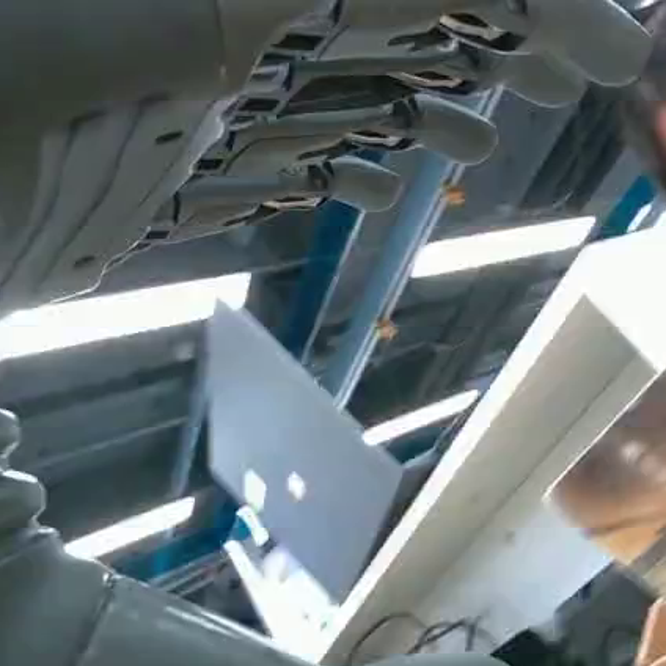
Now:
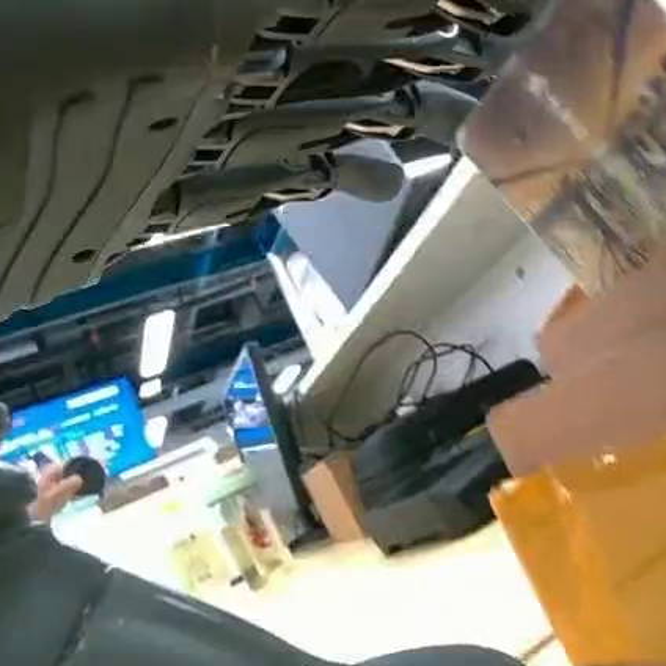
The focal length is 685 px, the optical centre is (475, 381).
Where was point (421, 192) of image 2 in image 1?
[410, 480]
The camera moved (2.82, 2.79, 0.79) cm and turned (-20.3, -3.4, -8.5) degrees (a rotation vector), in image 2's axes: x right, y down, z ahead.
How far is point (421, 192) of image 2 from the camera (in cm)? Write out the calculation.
In image 1: (410, 480)
Lens distortion: small
Without the rotation = (410, 480) rotated by (20.3, 3.4, 8.5) degrees = (455, 228)
Parallax in y = 228 - 192 = 36 px
Pixels from centre = 228 - 381 = -153 px
Depth = (focal length * move down - pixels from centre * move ahead) / parallax = (685 * 2.79 - (-153) * 0.79) / 36 = (1911.15 - (-120.87)) / 36 = 2032.02 / 36 = 56.4 cm
